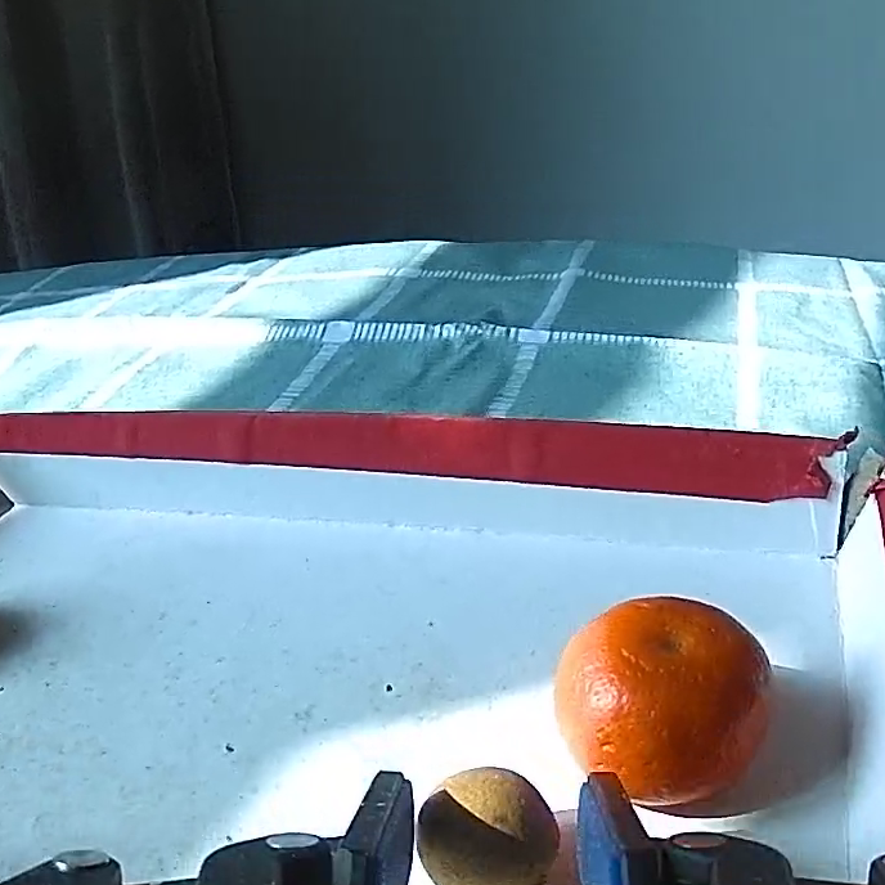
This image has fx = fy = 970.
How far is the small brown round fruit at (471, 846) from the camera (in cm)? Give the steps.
True size ≈ 2.2 cm
Edge pixels: (429, 873), (544, 801)
Size in pixels = sqrt((544 - 429)^2 + (873 - 801)^2) = 136 px
Depth = focal length * true size / size in pixels = 970 * 2.2 / 136 = 15.7 cm
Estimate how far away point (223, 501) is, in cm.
29.5
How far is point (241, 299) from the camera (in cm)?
49.0
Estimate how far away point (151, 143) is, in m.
1.155
